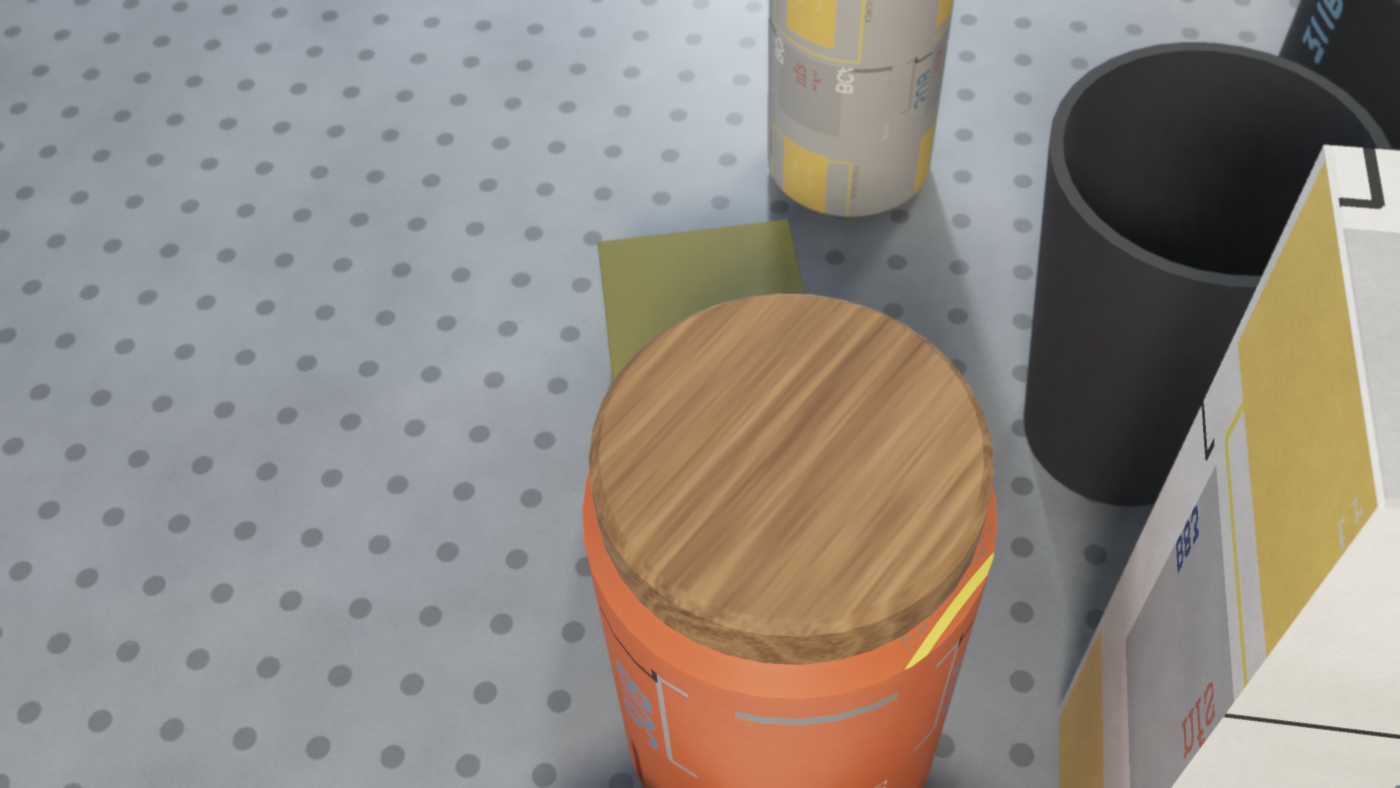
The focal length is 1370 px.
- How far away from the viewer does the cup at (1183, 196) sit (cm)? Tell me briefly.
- I'd say 35.3 centimeters.
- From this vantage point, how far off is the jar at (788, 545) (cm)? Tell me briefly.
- Approximately 22.4 centimeters.
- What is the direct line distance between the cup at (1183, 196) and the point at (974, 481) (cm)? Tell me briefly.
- Just about 16.0 centimeters.
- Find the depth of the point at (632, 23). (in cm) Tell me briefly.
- The depth is 49.6 centimeters.
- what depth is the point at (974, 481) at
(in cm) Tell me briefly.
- That's 23.0 centimeters.
